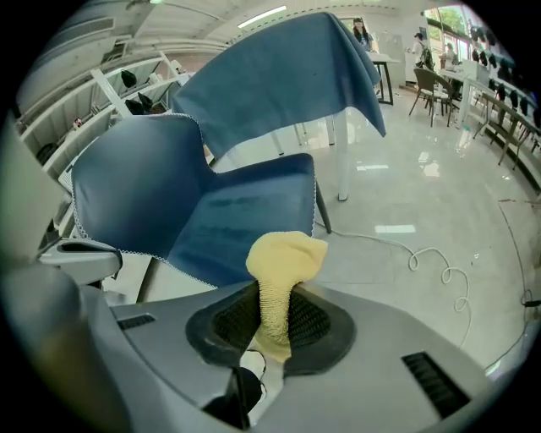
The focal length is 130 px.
Out of the cloth at pixel (283, 275) and the seat at pixel (246, 215), closest to the camera is the cloth.
Out of point (350, 155) and point (221, 298), closest to the camera is point (221, 298).
Out of point (185, 217) and point (383, 167), closest to the camera is point (185, 217).
Out of point (325, 104) and point (377, 186), closest to the camera is point (325, 104).
Point (334, 235) lies at roughly 0.589 metres from the camera.
